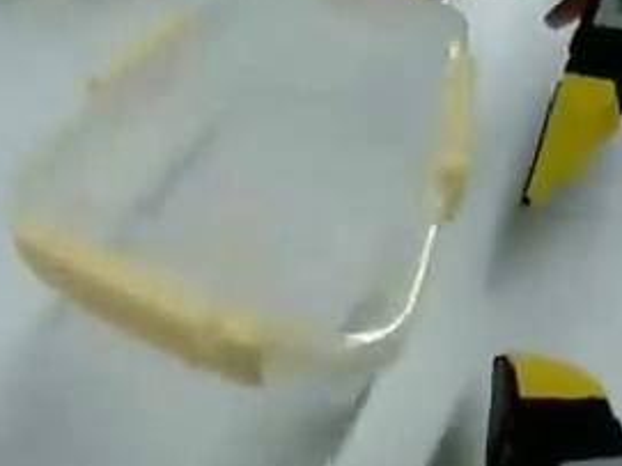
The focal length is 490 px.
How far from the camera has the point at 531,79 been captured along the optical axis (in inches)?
11.03

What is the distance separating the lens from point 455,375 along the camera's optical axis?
0.516ft

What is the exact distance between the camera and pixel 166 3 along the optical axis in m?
0.332

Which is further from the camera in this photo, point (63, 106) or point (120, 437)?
point (63, 106)

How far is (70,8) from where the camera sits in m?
0.331

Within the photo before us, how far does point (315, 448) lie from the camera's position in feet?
0.460

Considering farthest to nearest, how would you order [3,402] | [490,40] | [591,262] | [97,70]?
1. [490,40]
2. [97,70]
3. [591,262]
4. [3,402]

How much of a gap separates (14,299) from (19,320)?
10 millimetres

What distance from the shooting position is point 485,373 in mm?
158

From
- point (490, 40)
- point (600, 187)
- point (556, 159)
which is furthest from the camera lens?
point (490, 40)

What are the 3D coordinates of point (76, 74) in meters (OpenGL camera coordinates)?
(-0.145, 0.096, -0.264)

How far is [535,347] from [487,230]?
0.057m

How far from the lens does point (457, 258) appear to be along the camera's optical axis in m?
0.189

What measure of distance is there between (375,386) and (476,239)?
3.07 inches

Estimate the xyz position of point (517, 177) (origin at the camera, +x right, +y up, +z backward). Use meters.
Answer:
(0.102, 0.022, -0.220)

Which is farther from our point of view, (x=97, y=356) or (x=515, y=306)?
(x=515, y=306)

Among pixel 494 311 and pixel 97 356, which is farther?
pixel 494 311

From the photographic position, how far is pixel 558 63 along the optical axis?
0.975 ft

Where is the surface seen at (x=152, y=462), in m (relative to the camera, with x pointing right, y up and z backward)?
(-0.044, -0.073, -0.132)

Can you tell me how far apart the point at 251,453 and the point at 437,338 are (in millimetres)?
73

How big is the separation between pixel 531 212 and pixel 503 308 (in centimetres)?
5.6

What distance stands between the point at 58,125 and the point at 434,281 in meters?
0.204

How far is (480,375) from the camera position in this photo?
158 mm
